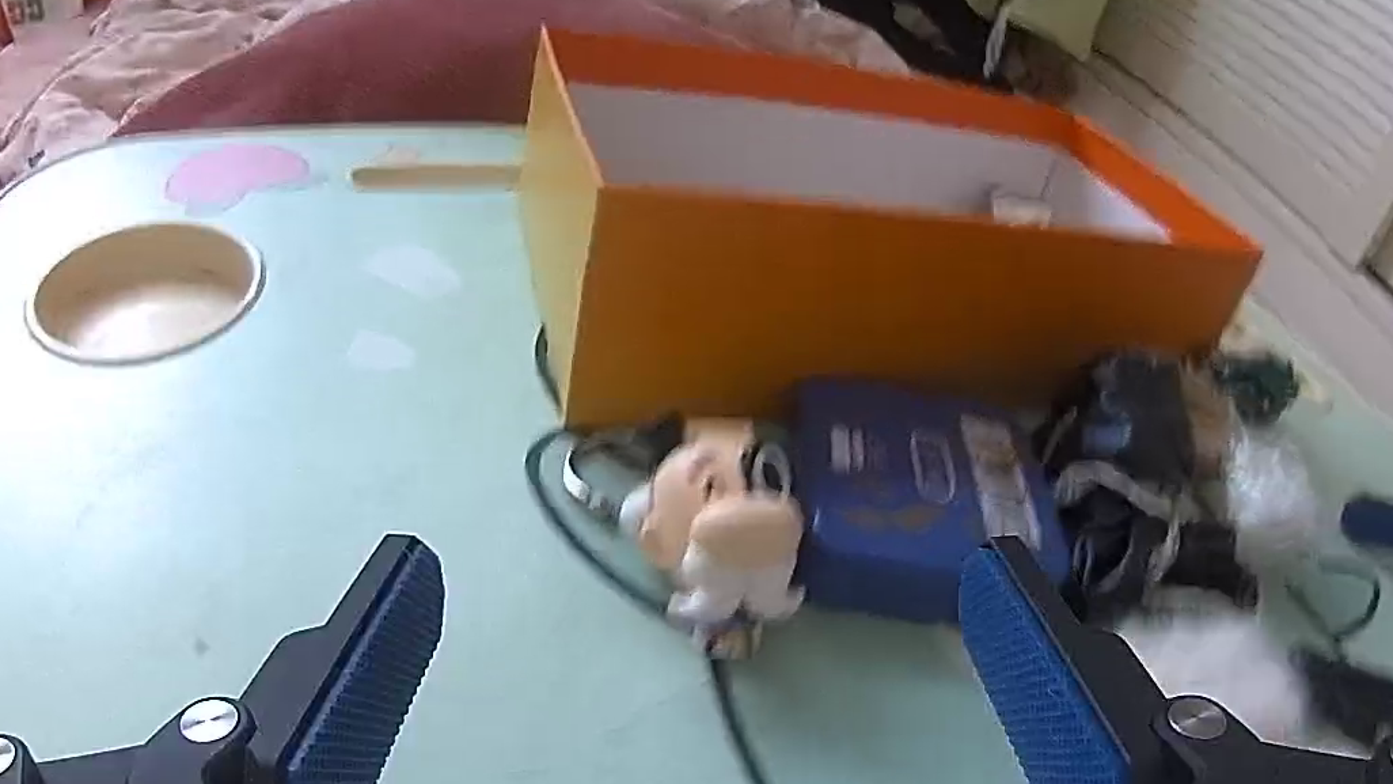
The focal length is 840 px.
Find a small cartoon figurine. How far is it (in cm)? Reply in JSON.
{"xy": [718, 521], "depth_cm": 14.7}
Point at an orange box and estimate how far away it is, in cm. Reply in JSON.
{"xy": [741, 226], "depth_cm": 18.1}
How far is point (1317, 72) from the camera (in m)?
0.738
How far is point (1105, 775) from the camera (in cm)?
6.5
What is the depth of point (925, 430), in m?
0.201
